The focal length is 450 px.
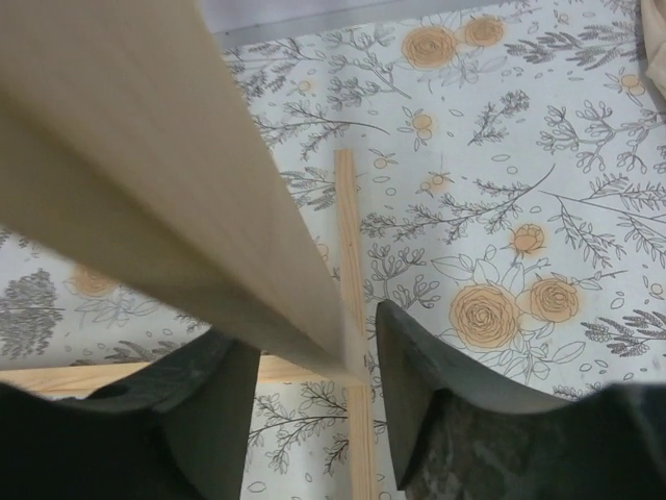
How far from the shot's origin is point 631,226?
0.893ft

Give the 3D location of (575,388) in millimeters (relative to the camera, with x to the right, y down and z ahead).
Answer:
(133, 76, 247)

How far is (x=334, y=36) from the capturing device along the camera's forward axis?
35.2cm

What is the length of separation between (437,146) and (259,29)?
18.1 cm

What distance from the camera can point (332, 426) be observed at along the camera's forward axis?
0.26m

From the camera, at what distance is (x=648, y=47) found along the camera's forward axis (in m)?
0.30

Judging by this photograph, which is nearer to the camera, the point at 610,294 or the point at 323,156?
the point at 610,294

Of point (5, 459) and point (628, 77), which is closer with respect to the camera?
point (5, 459)

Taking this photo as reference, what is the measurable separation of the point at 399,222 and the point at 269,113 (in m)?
0.13

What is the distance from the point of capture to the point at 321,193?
30.9 cm

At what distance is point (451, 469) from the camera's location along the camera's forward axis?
0.07m

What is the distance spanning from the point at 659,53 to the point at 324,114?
0.21 m

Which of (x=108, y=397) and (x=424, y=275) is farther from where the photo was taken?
(x=424, y=275)

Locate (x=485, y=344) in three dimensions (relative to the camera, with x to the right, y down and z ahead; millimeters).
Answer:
(88, 55, 262)

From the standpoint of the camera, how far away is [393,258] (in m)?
0.29

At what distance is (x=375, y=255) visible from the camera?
0.29 metres

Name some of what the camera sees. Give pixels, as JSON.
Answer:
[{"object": "wooden pole", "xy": [83, 156]}]

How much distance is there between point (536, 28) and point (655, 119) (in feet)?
0.34
